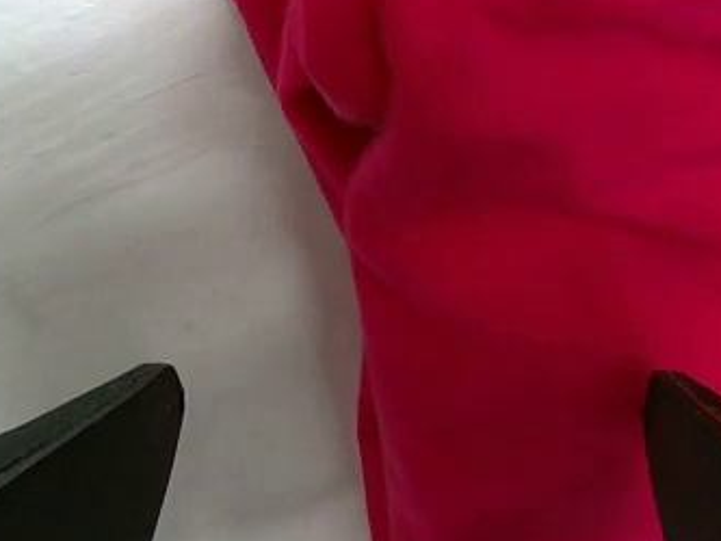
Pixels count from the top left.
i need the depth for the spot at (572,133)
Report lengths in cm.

I'd say 13.6 centimeters.

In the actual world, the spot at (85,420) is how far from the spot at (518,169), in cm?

Looks like 7.4 centimeters.

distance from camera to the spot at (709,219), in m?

The camera is 0.151 meters from the spot at (709,219).

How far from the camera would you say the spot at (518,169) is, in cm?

Its depth is about 13.5 centimeters.

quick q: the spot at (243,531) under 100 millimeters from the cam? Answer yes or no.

no

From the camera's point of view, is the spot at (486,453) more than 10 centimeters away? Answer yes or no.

yes

